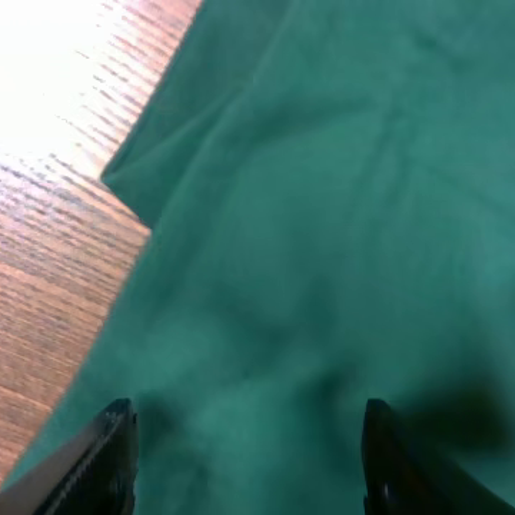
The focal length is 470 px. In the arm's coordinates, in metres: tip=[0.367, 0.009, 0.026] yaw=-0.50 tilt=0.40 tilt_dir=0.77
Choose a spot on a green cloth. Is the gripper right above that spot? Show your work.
Green cloth: at (411, 169)
Where the gripper would land: (233, 367)
Offset right in the picture: about 0.051 m
Offset up in the picture: about 0.057 m
Picture right, in the arm's axes = (cos(yaw), sin(yaw)) = (cos(-0.50), sin(-0.50)) = (0.878, -0.479)
Picture up, in the arm's axes = (-sin(yaw), cos(yaw)) = (0.479, 0.878)
Move = offset right * picture right + offset up * picture up = 0.051 * (0.878, -0.479) + 0.057 * (0.479, 0.878) = (0.072, 0.026) m
New position = tip + move = (0.367, 0.009) + (0.072, 0.026) = (0.439, 0.035) m
Length of the move = sqrt(0.072^2 + 0.026^2) = 0.077 m
Lined up (within 0.02 m)? 0.077 >= 0.02, so no
